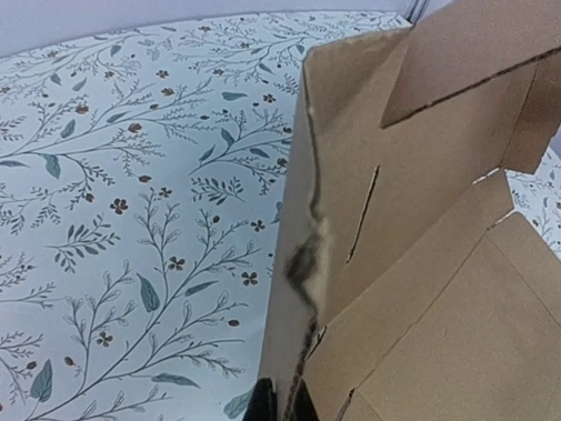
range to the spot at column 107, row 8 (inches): 18
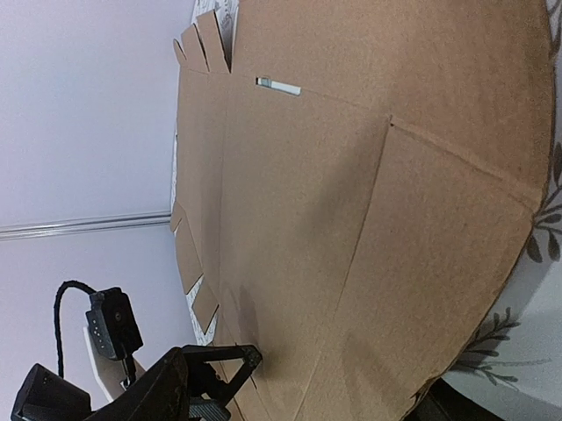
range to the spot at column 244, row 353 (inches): 9
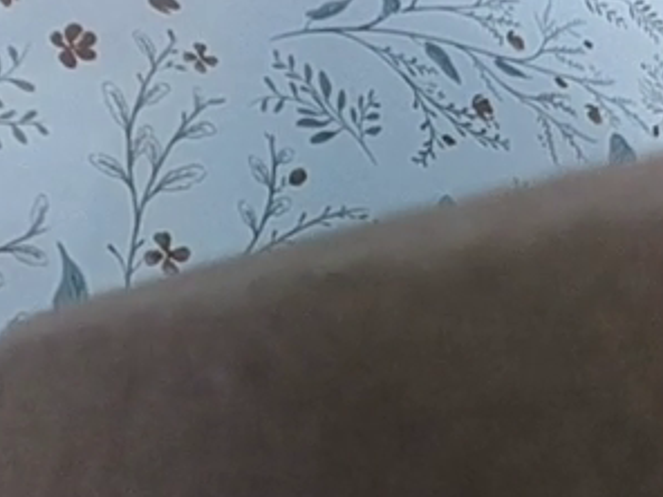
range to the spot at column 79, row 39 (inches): 10
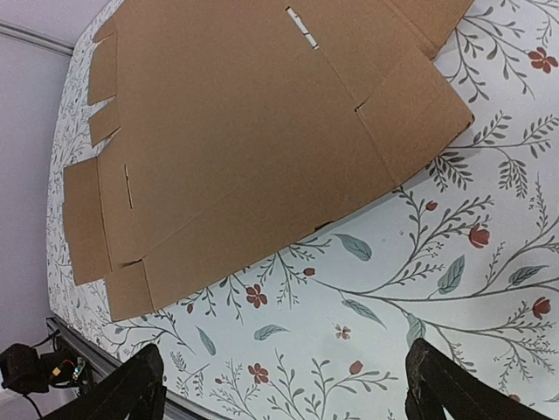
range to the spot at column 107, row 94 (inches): 14
